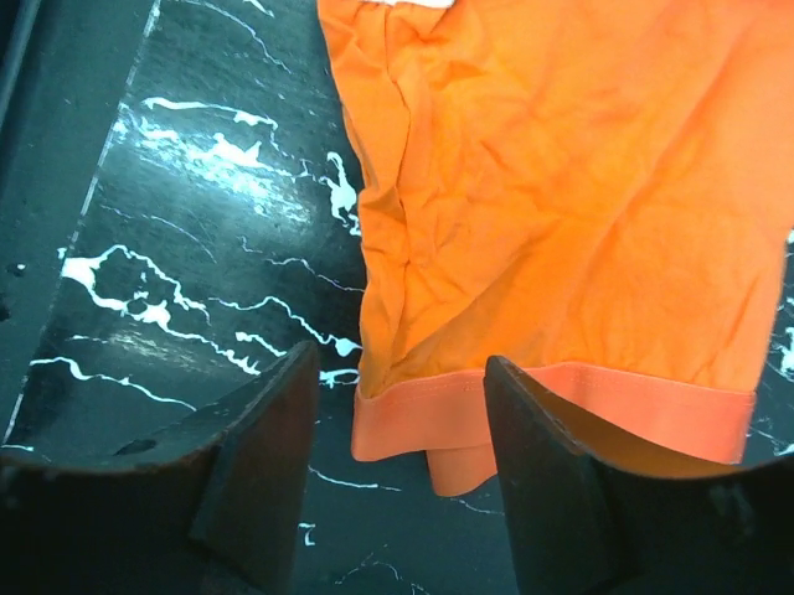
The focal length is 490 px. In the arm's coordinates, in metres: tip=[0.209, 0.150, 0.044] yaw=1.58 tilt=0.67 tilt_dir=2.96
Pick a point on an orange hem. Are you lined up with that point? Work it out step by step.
Orange hem: at (437, 415)
Spot straight below the gripper: (390, 352)
Offset right in the image ≈ 0.019 m
Offset up in the image ≈ -0.030 m
Image right, in the arm's axes = (cos(yaw), sin(yaw)) = (cos(1.58), sin(1.58)) = (-0.009, 1.000)
Image up, in the arm's axes = (-sin(yaw), cos(yaw)) = (-1.000, -0.009)
Move = offset right × image right + offset up × image up = 0.019 × (-0.009, 1.000) + (-0.030) × (-1.000, -0.009) = (0.030, 0.019) m
Target = tip + move = (0.209, 0.150) + (0.030, 0.019) = (0.239, 0.169) m
Distance to move = √(0.030² + 0.019²) = 0.036 m
Lined up (within 0.02 m)? 0.036 ≥ 0.02, so no
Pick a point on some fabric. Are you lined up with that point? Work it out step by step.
Fabric: at (577, 197)
Spot straight below the gripper: (390, 352)
Offset right in the image ≈ 0.065 m
Offset up in the image ≈ 0.049 m
Image right, in the arm's axes = (cos(yaw), sin(yaw)) = (cos(1.58), sin(1.58)) = (-0.009, 1.000)
Image up, in the arm's axes = (-sin(yaw), cos(yaw)) = (-1.000, -0.009)
Move = offset right × image right + offset up × image up = 0.065 × (-0.009, 1.000) + 0.049 × (-1.000, -0.009) = (-0.050, 0.065) m
Target = tip + move = (0.209, 0.150) + (-0.050, 0.065) = (0.159, 0.215) m
Distance to move = √((-0.050)² + 0.065²) = 0.082 m
Lined up (within 0.02 m)? 0.082 ≥ 0.02, so no
